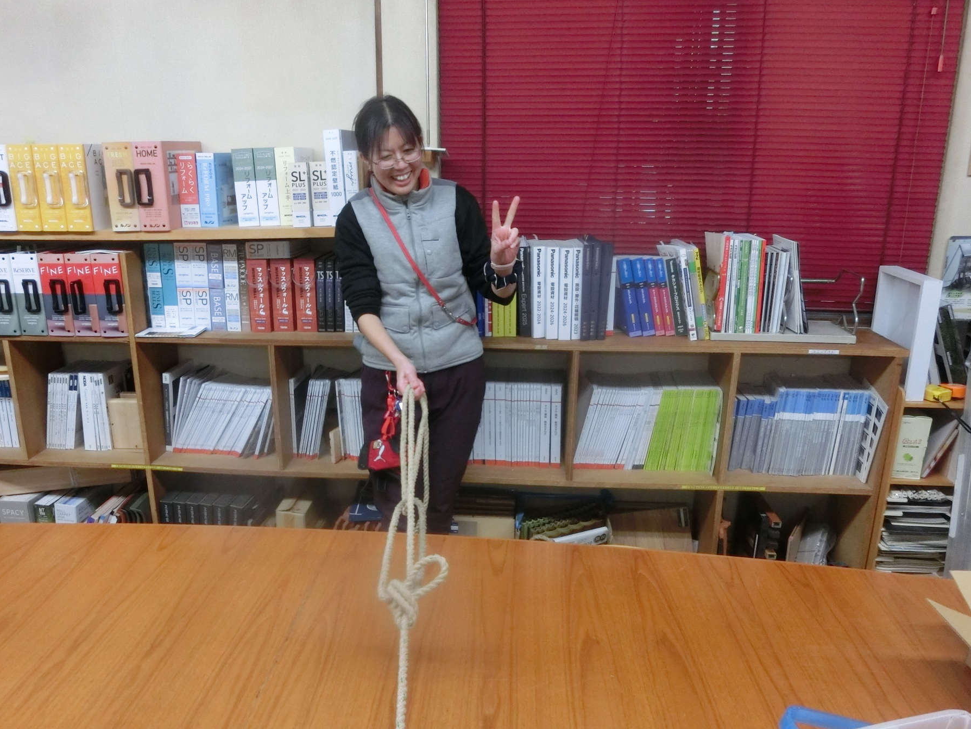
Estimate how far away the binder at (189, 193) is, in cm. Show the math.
Edge pixels: (184, 150), (190, 228)
Physical span ≈ 26.9 cm
Apparent span = sqrt((190 - 184)^2 + (228 - 150)^2) = 78 px
Focal length ≈ 770 px
Distance = focal length * physical span / apparent span = 770 * 26.9 / 78 = 265.6 cm
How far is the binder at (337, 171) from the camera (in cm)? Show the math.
Edge pixels: (328, 129), (335, 224)
Physical span ≈ 31.3 cm
Apparent span = sqrt((335 - 328)^2 + (224 - 129)^2) = 95 px
Distance = focal length * physical span / apparent span = 770 * 31.3 / 95 = 253.7 cm
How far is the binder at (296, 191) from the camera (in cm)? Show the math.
Edge pixels: (293, 146), (293, 226)
Physical span ≈ 27.2 cm
Apparent span = 226 - 146 = 80 px
Distance = focal length * physical span / apparent span = 770 * 27.2 / 80 = 261.8 cm
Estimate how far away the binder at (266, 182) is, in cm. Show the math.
Edge pixels: (262, 147), (269, 226)
Physical span ≈ 26.5 cm
Apparent span = sqrt((269 - 262)^2 + (226 - 147)^2) = 79 px
Distance = focal length * physical span / apparent span = 770 * 26.5 / 79 = 258.3 cm
